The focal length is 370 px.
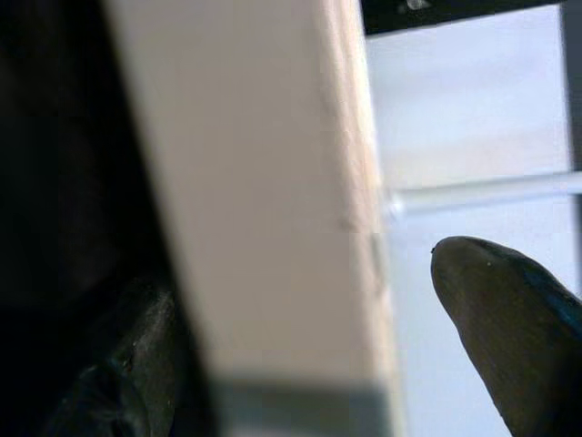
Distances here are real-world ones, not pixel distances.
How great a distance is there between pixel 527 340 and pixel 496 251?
0.021m

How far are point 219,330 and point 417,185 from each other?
1.553 feet

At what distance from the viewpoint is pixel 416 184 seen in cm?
51.1

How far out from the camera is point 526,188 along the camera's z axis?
486mm

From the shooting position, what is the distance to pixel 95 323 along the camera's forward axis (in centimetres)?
6.3

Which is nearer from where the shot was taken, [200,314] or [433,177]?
[200,314]

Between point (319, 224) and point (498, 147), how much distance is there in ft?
1.691

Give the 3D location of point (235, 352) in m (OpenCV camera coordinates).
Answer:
(-0.013, 0.032, 0.084)

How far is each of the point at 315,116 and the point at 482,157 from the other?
1.672ft

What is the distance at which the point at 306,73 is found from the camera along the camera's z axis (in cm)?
6.4

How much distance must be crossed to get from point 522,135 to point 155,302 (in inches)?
21.83

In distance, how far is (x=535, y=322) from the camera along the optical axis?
64 millimetres

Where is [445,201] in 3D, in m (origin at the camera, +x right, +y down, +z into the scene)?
(0.210, -0.016, 0.501)

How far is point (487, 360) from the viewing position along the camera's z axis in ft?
0.256

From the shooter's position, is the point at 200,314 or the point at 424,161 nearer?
the point at 200,314

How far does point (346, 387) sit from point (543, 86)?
55.9 cm

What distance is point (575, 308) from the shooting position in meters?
0.062

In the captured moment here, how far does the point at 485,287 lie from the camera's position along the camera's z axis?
0.078m

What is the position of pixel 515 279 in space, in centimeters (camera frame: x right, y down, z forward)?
(4.4, 1.3, 7.1)

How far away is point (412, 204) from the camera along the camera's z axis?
1.666 feet

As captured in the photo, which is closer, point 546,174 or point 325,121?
point 325,121
